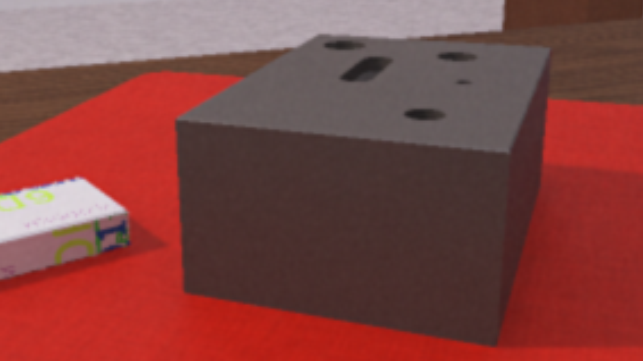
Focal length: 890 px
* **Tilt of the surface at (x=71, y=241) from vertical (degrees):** 0
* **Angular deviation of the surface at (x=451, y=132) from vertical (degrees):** 88
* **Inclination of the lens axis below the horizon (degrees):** 20
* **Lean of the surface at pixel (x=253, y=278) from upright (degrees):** 0
